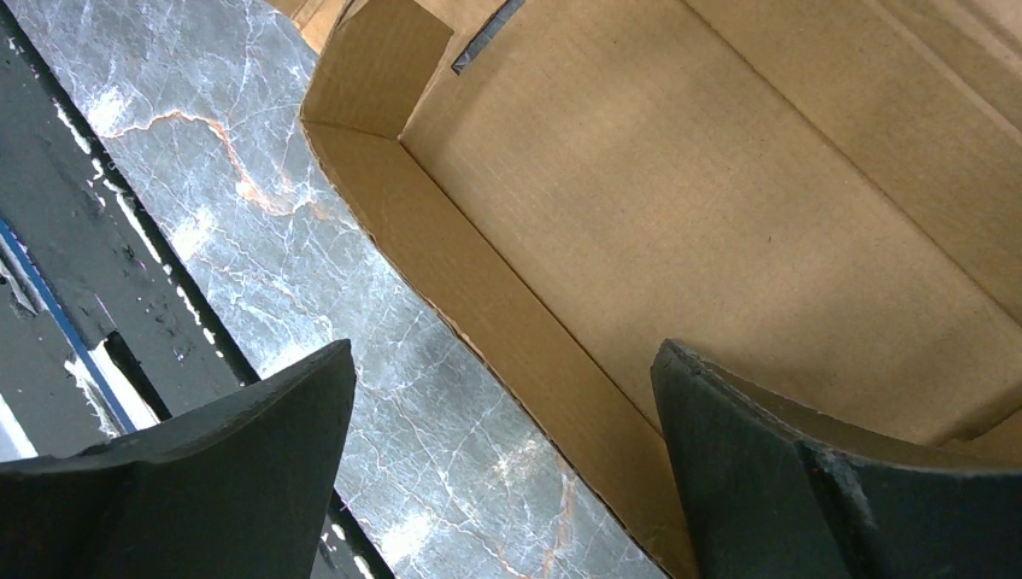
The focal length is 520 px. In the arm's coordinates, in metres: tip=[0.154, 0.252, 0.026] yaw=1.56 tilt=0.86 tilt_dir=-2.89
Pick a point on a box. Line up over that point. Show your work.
Box: pixel (704, 171)
Spot straight below the gripper: (502, 349)
Error right in the picture ~ 0.053 m
Error up in the picture ~ 0.051 m
Picture right, in the arm's axes = (cos(yaw), sin(yaw)) = (cos(1.56), sin(1.56)) = (0.011, 1.000)
Picture up, in the arm's axes = (-sin(yaw), cos(yaw)) = (-1.000, 0.011)
Move = error right * picture right + error up * picture up = 0.053 * (0.011, 1.000) + 0.051 * (-1.000, 0.011) = (-0.050, 0.054) m
New position = tip + move = (0.154, 0.252) + (-0.050, 0.054) = (0.104, 0.306) m
Length of the move = sqrt((-0.050)**2 + 0.054**2) = 0.074 m
Lined up before the move (within 0.02 m)? 0.074 >= 0.02, so no
